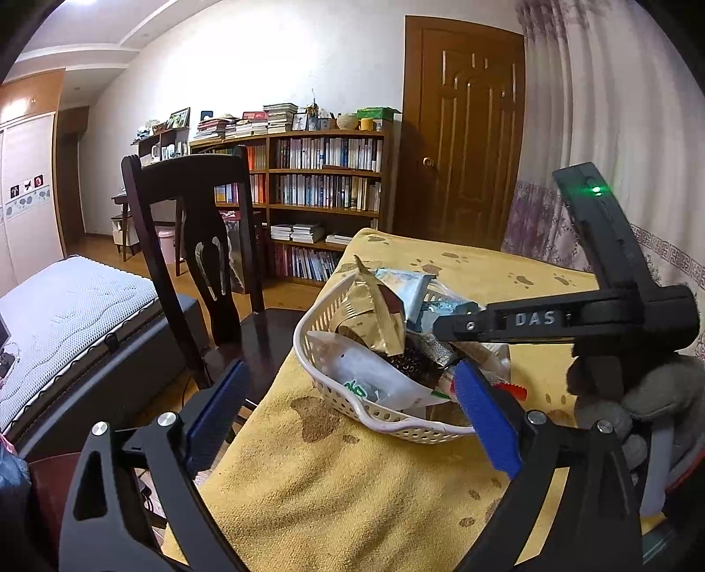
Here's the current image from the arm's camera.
Operator: Give me the depth of the dark wooden chair seen at <185, 246>.
Options: 40.7 inches | 22.2 inches
Robot: 22.2 inches
Operator: How far away from the viewer does the spot at <347, 474> sit?
Options: 9.8 inches | 6.2 inches | 3.9 inches
Robot: 6.2 inches
Operator: quick check: the spot at <408, 366> or the spot at <527, 96> closer to cam?
Options: the spot at <527, 96> | the spot at <408, 366>
Robot: the spot at <408, 366>
